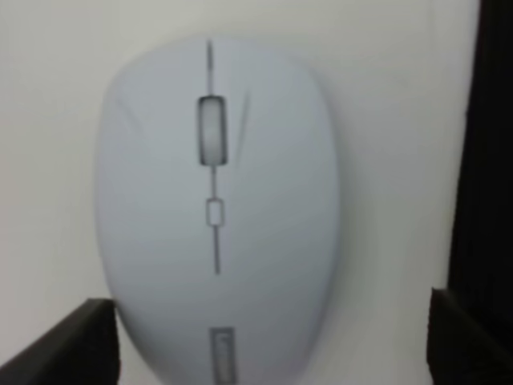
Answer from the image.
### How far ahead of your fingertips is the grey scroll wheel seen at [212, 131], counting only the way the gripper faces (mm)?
8

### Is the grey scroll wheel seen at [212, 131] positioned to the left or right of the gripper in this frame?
left

